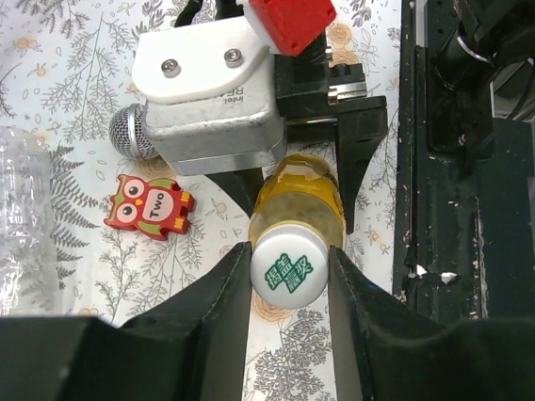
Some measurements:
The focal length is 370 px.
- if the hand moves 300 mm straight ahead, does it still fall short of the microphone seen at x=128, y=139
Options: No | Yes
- No
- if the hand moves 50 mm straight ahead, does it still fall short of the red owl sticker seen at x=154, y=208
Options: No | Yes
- Yes
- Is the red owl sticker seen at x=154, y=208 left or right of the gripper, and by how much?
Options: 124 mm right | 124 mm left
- 124 mm left
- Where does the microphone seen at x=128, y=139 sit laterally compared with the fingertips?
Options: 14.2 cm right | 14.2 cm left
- 14.2 cm left
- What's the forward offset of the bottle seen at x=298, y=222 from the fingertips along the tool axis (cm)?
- 0.6 cm.
